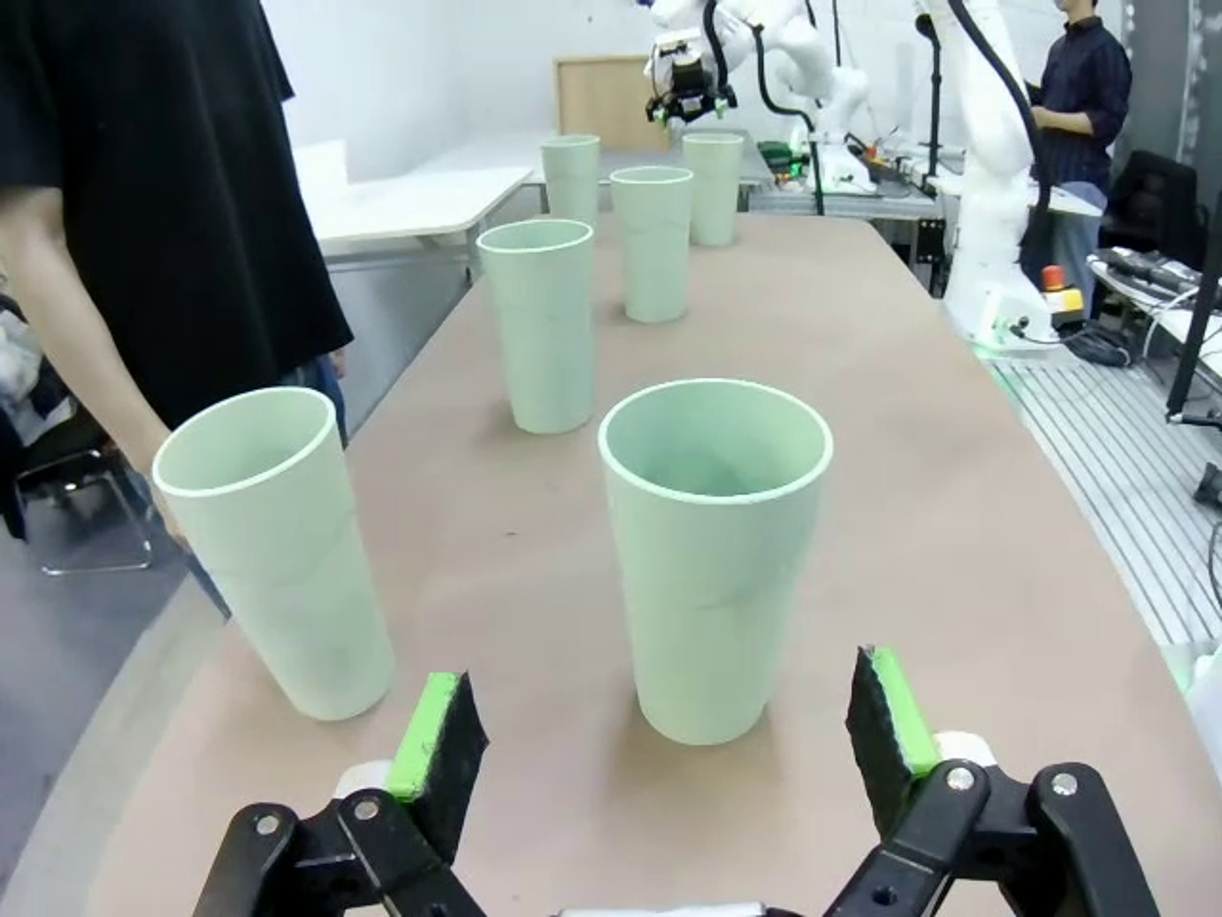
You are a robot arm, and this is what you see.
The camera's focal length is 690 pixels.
Any idea how wide the cup at (715, 463) is? In millimeters, please. Just the number.
Answer:
72
the depth at the cup at (715, 463)? In millimeters, please. Just the number.
Answer:
306
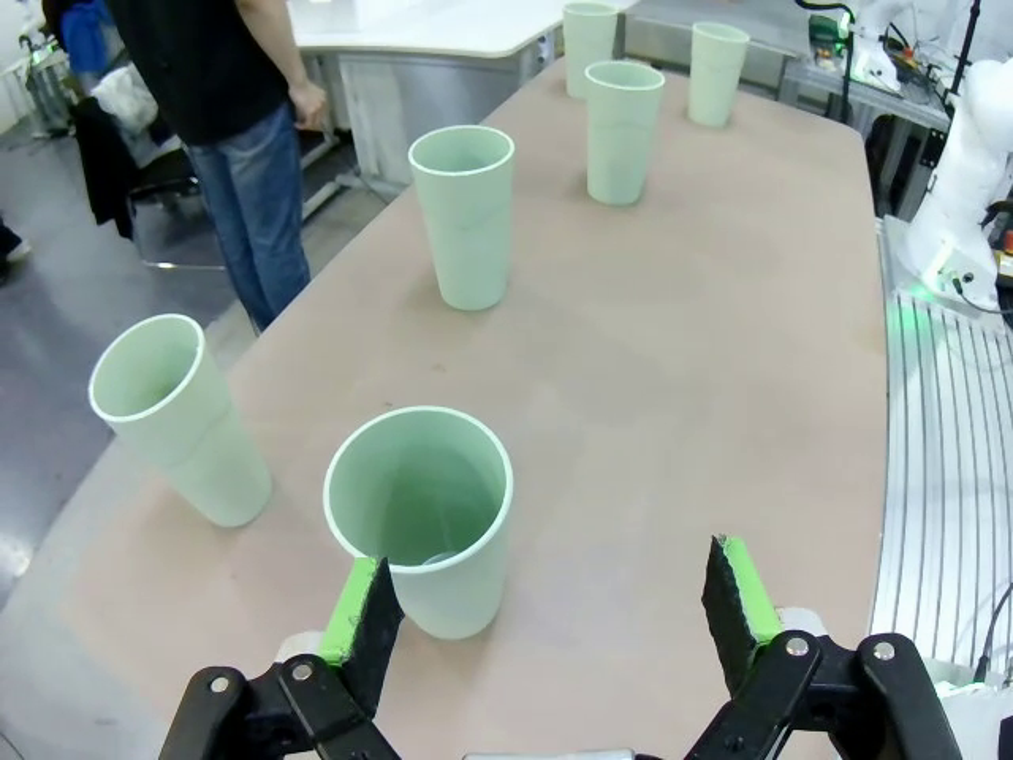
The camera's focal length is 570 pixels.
Any idea how wide the neighbour cup at (480, 238) is? In millimeters, please. Just the number.
Answer:
76
the depth at the neighbour cup at (480, 238)? In millimeters, please. Just the number.
Answer:
486
